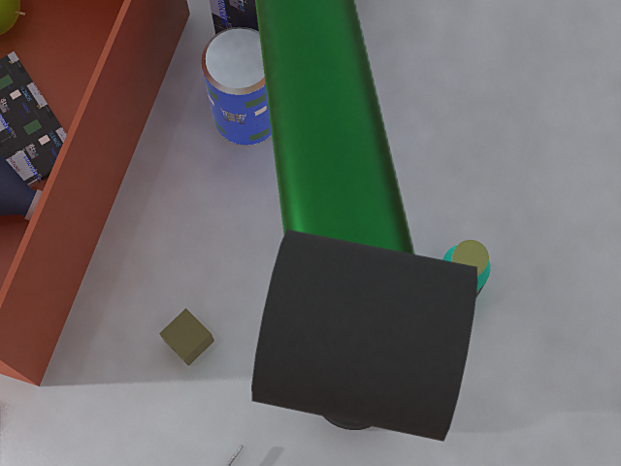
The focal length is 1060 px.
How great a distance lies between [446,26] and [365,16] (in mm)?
83

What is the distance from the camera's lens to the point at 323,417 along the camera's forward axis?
3.115 feet

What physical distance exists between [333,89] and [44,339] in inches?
23.52

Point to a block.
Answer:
[187, 337]

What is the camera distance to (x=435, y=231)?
100.3 centimetres

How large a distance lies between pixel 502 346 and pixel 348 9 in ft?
1.876

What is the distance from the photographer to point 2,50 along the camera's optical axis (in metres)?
1.061

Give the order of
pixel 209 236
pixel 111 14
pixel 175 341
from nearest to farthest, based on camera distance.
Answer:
pixel 175 341, pixel 209 236, pixel 111 14

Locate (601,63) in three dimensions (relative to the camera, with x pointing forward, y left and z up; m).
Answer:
(1.056, -0.290, 0.169)

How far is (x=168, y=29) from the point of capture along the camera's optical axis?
1018mm

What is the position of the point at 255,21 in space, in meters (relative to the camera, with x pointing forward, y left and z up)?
(0.962, 0.050, 0.192)

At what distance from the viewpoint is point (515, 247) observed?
0.998 m

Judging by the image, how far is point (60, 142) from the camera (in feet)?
3.345

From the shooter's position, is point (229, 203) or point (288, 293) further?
point (229, 203)

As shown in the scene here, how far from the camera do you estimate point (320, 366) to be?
326 mm

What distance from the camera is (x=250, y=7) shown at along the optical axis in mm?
941

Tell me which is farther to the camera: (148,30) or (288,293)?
(148,30)

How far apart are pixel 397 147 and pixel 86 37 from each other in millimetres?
332
